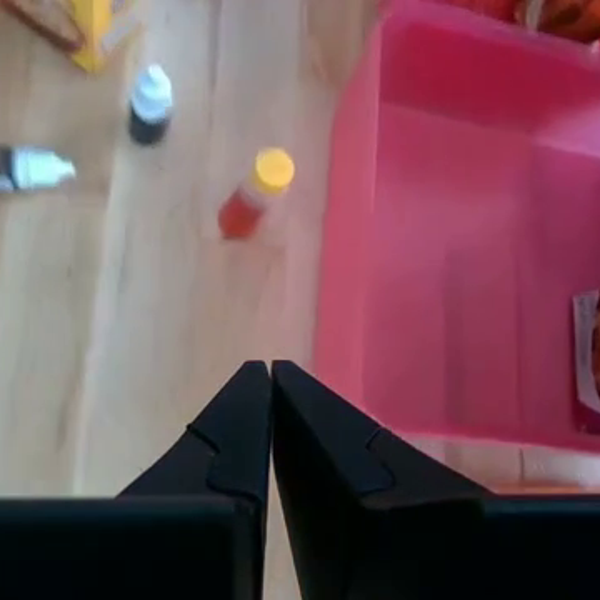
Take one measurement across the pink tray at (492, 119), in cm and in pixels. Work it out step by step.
Real span ≈ 19.7 cm
Opposite edges: (533, 444), (575, 45)
Span in pixels = √((575 - 533)² + (444 - 45)²) = 401 px
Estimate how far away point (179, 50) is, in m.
0.283
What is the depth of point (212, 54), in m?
0.287
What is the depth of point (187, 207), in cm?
26.8
